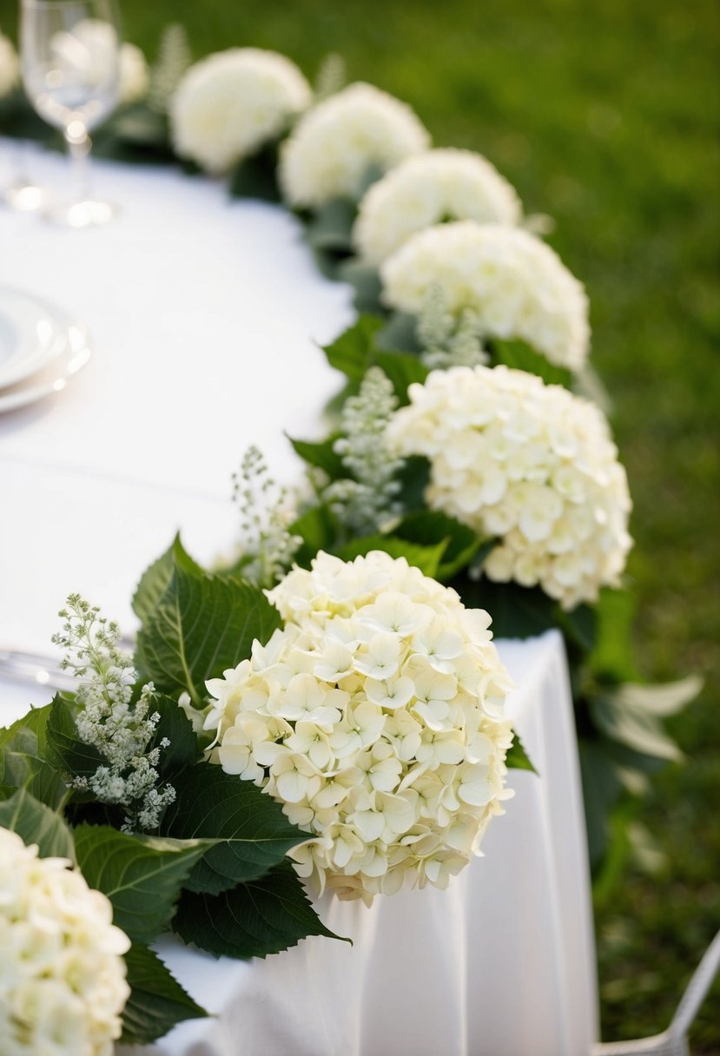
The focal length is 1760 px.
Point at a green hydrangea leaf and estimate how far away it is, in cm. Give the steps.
Pixel: (251, 917)
Opposite edges: (173, 927), (313, 910)
Apparent size = √((313 − 173)² + (927 − 910)²) = 141 px
Actual size ≈ 7.2 cm
Distance from the camera = focal length × actual size ÷ apparent size = 1760 × 7.2 ÷ 141 = 89.9 cm
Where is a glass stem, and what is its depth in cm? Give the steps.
Pixel: (79, 159)
Opposite edges: (76, 122), (82, 200)
Apparent size = √((82 − 76)² + (200 − 122)²) = 78 px
Actual size ≈ 7.9 cm
Distance from the camera = focal length × actual size ÷ apparent size = 1760 × 7.9 ÷ 78 = 178.3 cm
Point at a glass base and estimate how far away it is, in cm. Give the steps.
Pixel: (82, 213)
Opposite edges: (43, 214), (119, 210)
Apparent size = √((119 − 43)² + (214 − 210)²) = 76 px
Actual size ≈ 7.6 cm
Distance from the camera = focal length × actual size ÷ apparent size = 1760 × 7.6 ÷ 76 = 176.0 cm
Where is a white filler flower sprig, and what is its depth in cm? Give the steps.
Pixel: (112, 717)
Opposite edges: (76, 595), (148, 829)
Apparent size = √((148 − 76)² + (829 − 595)²) = 245 px
Actual size ≈ 12.4 cm
Distance from the camera = focal length × actual size ÷ apparent size = 1760 × 12.4 ÷ 245 = 89.1 cm
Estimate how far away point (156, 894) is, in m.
0.841
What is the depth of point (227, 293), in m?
1.609
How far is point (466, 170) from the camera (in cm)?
163.5
